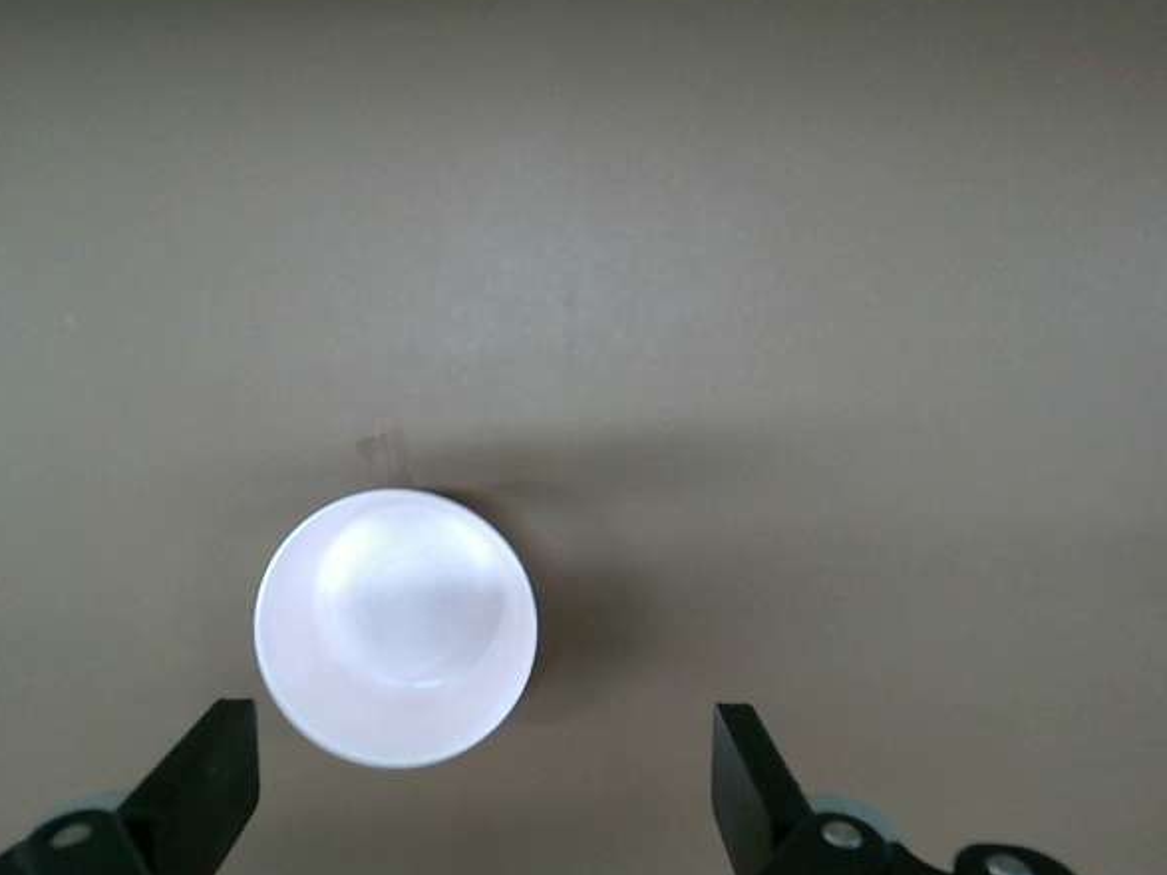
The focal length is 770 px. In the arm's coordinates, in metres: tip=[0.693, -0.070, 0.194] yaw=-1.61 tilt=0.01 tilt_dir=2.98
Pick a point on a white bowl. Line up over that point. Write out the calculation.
White bowl: at (396, 605)
Spot straight below the gripper: (516, 518)
Offset right in the picture: about -0.056 m
Offset up in the picture: about -0.040 m
Picture right, in the arm's axes = (cos(yaw), sin(yaw)) = (cos(-1.61), sin(-1.61)) = (-0.039, -0.999)
Picture up, in the arm's axes = (-sin(yaw), cos(yaw)) = (0.999, -0.039)
Move = offset right * picture right + offset up * picture up = -0.056 * (-0.039, -0.999) + (-0.040) * (0.999, -0.039) = (-0.038, 0.058) m
Target = tip + move = (0.693, -0.070) + (-0.038, 0.058) = (0.655, -0.012) m
Distance to move = sqrt((-0.038)^2 + 0.058^2) = 0.069 m
Lined up to begin with (within 0.02 m)? 0.069 >= 0.02, so no
